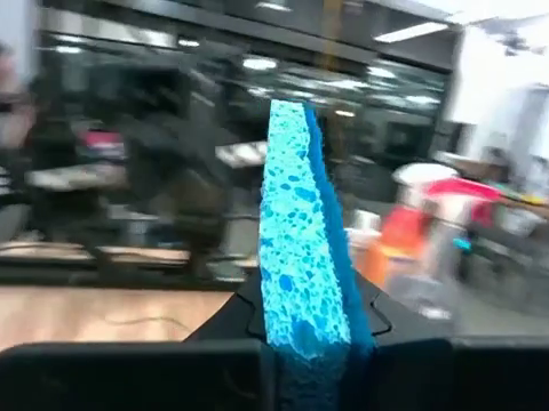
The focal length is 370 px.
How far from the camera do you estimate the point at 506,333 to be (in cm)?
262.1

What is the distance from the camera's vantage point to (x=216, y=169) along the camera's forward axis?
27.0 centimetres

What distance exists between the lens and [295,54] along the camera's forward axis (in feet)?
14.955

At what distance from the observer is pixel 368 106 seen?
192.20 inches

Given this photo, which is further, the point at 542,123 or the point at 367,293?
the point at 542,123

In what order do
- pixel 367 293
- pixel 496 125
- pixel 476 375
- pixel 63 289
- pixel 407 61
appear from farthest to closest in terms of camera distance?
pixel 407 61
pixel 496 125
pixel 63 289
pixel 367 293
pixel 476 375

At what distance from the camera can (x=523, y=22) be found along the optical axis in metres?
4.213

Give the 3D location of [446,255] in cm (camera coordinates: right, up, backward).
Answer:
(24.0, -6.9, -52.1)

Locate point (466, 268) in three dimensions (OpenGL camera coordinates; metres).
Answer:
(1.864, -0.616, -3.634)

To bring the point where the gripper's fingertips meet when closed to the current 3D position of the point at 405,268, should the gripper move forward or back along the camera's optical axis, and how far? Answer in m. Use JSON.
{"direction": "forward", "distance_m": 0.425}

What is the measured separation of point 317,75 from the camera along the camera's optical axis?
185.08 inches

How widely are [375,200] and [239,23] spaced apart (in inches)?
115.23

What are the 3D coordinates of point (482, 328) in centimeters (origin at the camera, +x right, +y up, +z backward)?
(146.6, -86.7, -263.4)

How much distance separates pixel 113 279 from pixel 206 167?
446 millimetres

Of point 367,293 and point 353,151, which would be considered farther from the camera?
point 353,151

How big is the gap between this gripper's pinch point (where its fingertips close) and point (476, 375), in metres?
0.074

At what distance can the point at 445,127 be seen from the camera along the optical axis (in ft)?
15.856

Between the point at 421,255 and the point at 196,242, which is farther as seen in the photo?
the point at 196,242

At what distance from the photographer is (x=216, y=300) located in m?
0.637

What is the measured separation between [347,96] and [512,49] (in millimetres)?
1914

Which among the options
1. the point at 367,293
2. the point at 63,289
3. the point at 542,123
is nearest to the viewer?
the point at 367,293

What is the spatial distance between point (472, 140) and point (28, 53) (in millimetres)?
4712

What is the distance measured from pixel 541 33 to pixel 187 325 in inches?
201.58

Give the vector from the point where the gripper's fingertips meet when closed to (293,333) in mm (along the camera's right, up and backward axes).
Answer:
(-6, -3, 49)

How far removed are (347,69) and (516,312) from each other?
329.5 centimetres

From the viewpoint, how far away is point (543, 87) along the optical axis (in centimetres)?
395.5

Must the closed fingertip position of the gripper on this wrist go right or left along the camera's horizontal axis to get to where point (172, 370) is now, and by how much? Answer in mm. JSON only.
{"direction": "left", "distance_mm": 18}
